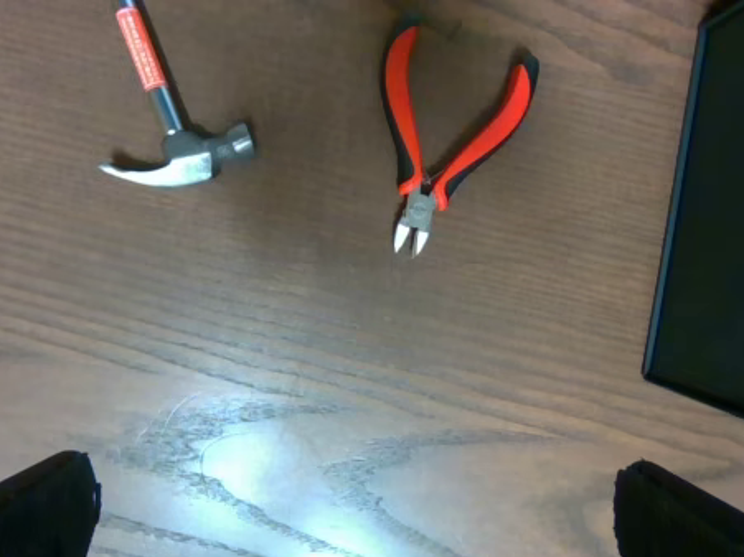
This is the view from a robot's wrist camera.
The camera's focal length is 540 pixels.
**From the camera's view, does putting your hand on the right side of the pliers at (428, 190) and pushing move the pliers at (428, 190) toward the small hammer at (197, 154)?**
yes

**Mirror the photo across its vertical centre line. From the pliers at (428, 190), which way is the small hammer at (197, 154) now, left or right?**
right

